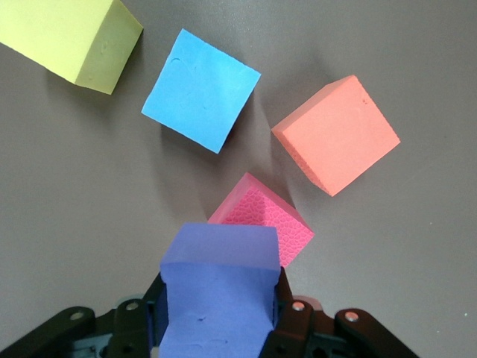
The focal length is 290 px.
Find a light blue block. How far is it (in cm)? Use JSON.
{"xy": [203, 89], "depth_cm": 19.2}
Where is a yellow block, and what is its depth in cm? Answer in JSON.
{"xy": [83, 40], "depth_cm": 18.3}
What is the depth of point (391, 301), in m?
0.29
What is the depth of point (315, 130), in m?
0.20
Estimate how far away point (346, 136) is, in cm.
20.0
